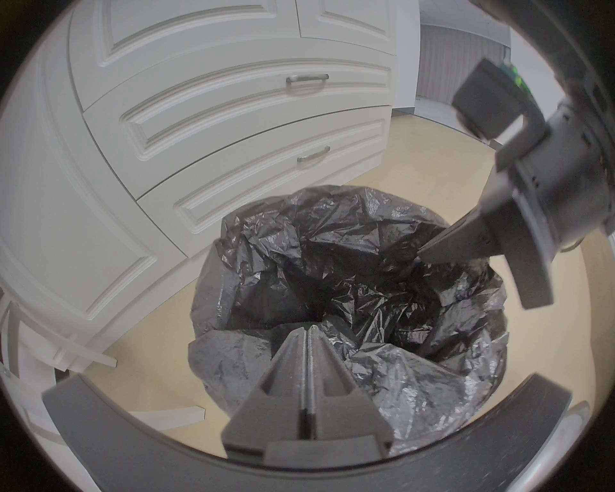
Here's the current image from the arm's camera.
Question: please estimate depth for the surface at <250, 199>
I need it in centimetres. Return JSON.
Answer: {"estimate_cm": 37.5}

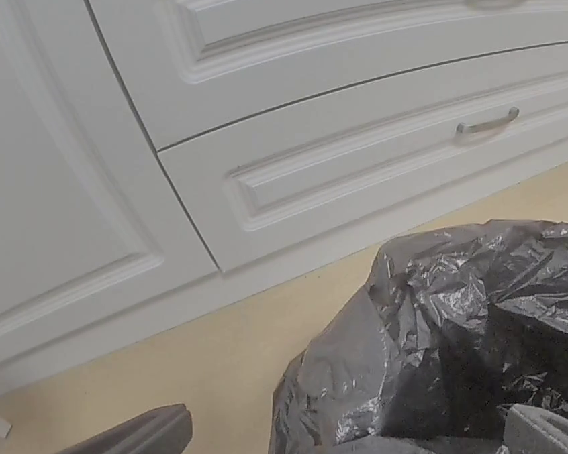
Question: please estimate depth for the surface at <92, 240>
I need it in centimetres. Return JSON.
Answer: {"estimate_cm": 36.4}

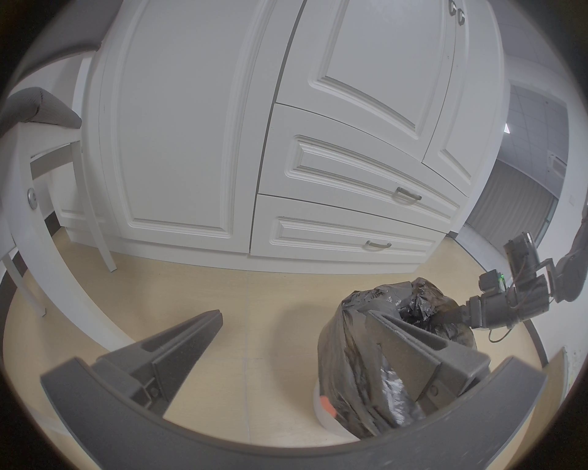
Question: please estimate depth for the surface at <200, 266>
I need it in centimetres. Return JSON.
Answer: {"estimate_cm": 44.4}

